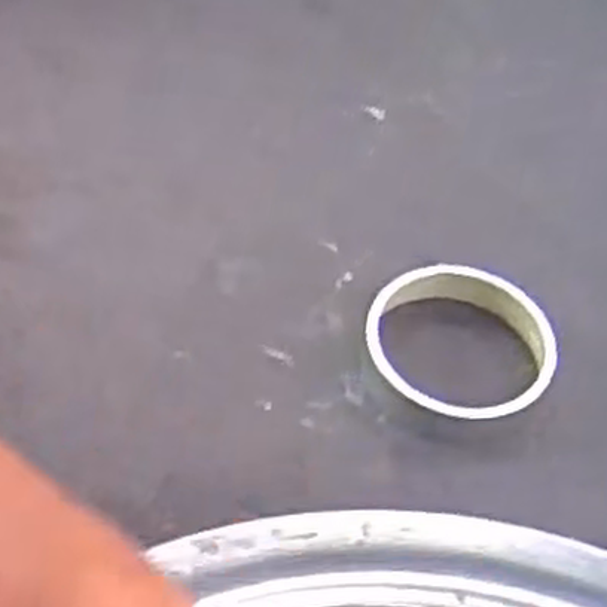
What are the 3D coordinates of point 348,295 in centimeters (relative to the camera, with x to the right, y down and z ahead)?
(1.6, -0.3, 42.5)

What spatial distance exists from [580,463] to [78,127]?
0.790 ft

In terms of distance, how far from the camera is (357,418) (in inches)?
15.46

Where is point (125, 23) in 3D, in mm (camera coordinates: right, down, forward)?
(-80, -125, 515)

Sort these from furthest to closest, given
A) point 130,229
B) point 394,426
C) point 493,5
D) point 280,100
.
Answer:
point 493,5 > point 280,100 > point 130,229 > point 394,426

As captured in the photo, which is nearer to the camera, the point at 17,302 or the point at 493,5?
the point at 17,302

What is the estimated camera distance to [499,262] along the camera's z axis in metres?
0.444

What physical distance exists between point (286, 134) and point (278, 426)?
0.142 metres

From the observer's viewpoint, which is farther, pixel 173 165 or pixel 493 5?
pixel 493 5

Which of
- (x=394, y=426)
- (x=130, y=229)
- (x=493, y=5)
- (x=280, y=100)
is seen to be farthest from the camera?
(x=493, y=5)

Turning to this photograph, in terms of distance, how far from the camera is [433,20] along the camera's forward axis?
0.533 metres

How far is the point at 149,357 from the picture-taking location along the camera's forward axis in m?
0.407

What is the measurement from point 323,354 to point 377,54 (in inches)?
6.53

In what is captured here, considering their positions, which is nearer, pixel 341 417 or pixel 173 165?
pixel 341 417

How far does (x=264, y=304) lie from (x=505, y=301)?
0.086 m

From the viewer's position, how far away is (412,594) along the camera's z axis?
30.3 centimetres

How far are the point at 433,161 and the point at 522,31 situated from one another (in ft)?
0.320

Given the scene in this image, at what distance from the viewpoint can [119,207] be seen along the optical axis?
451 millimetres

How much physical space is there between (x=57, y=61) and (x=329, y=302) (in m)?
0.174

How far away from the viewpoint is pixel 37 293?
0.420 m

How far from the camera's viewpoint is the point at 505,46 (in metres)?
0.523

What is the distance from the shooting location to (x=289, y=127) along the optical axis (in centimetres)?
48.1

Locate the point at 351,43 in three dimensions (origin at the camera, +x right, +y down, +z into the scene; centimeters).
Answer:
(2.1, -11.5, 51.7)
